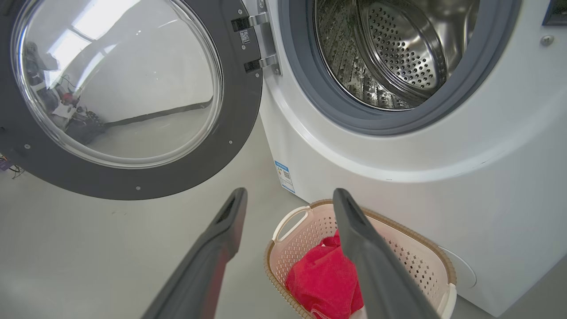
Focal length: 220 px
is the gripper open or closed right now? the gripper is open.
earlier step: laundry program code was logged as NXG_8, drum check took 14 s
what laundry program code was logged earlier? the laundry program code was NXG_8.
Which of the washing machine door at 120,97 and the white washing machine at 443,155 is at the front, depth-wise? Going with the white washing machine.
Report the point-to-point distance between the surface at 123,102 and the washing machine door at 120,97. Around 0.9 centimeters.
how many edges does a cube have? twelve edges
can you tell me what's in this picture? a robot gripper is reaching toward a basket with a red cloth in it, in front of a white front-loading washing machine with its round door swung open.
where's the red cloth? it's inside the basket next to the washing machine.
